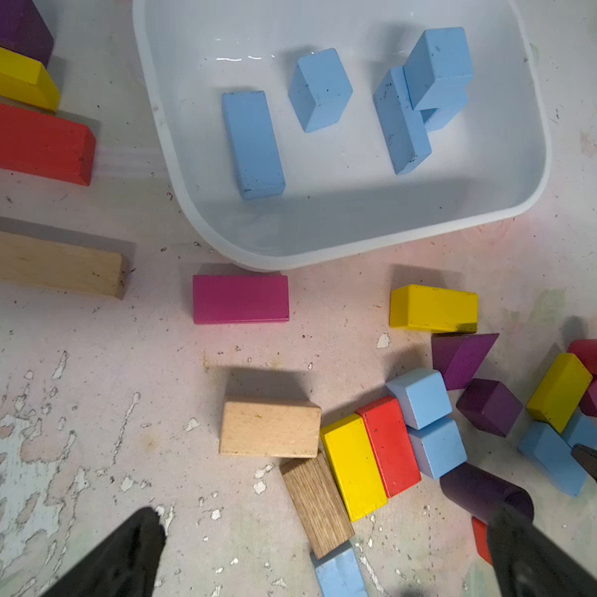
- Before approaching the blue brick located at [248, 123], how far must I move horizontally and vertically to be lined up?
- 5 cm to the left / 10 cm up
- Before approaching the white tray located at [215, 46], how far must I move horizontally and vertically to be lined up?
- 7 cm to the left / 14 cm up
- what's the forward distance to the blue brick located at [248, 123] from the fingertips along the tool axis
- 19 cm
